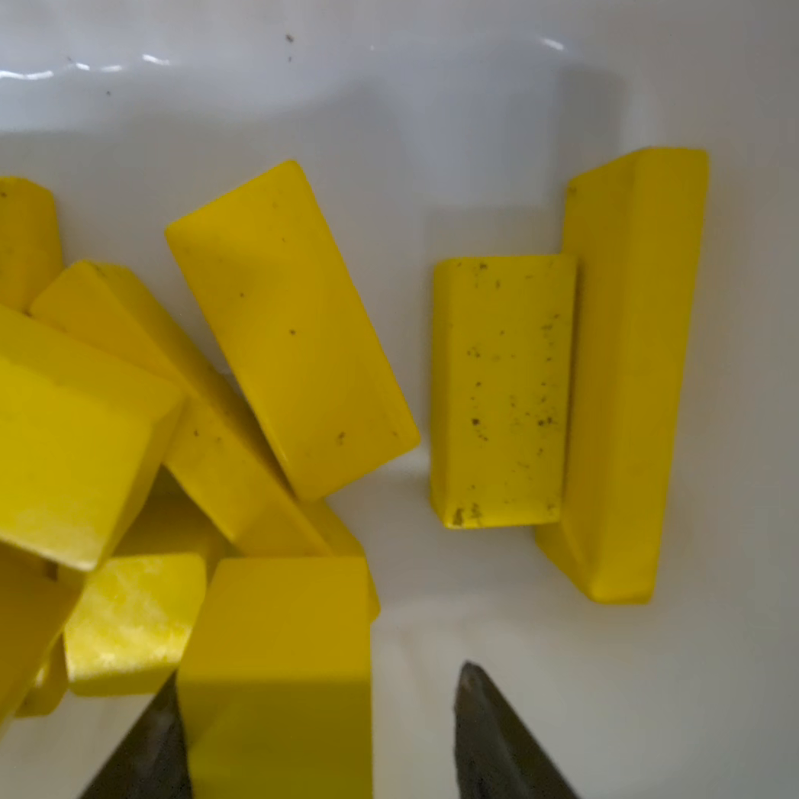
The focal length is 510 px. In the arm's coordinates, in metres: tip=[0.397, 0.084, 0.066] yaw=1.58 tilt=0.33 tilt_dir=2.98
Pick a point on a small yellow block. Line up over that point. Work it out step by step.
Small yellow block: at (277, 684)
Going straight down, the gripper lands at: (331, 695)
Offset right in the image ≈ -0.010 m
Offset up in the image ≈ 0.014 m
Image right, in the arm's axes = (cos(yaw), sin(yaw)) = (cos(1.58), sin(1.58)) = (-0.009, 1.000)
Image up, in the arm's axes = (-sin(yaw), cos(yaw)) = (-1.000, -0.009)
Move = offset right · image right + offset up · image up = -0.010 · (-0.009, 1.000) + 0.014 · (-1.000, -0.009) = (-0.014, -0.010) m
New position = tip + move = (0.397, 0.084) + (-0.014, -0.010) = (0.383, 0.074) m
Distance to move = √((-0.014)² + (-0.010)²) = 0.017 m
Already lined up (within 0.02 m)? 0.017 < 0.02, so yes
